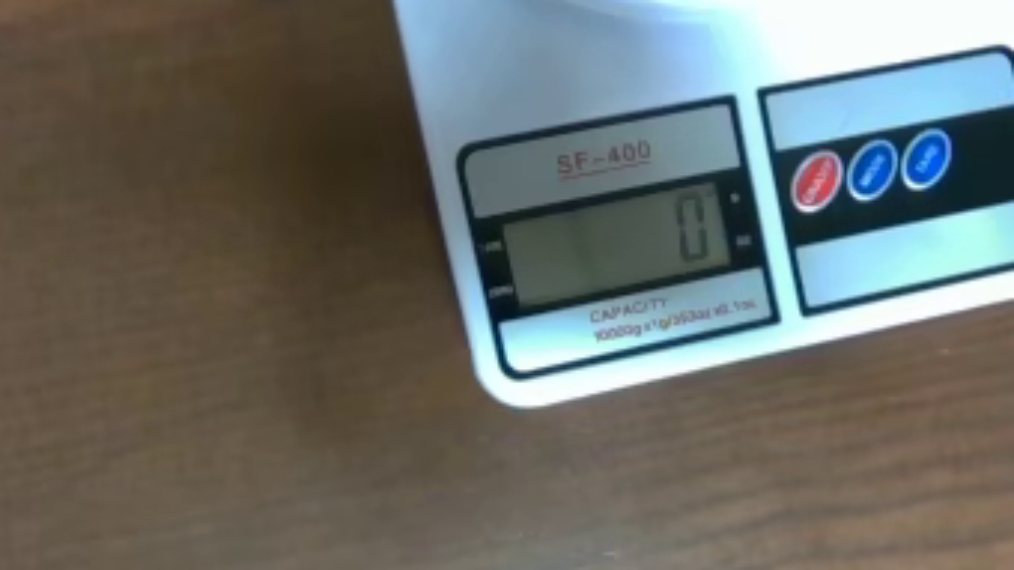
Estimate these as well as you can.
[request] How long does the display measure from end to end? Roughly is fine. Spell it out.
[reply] five centimetres
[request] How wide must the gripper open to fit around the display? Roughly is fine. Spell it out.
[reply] two centimetres
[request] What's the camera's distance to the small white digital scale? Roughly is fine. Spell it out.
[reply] twenty-three centimetres
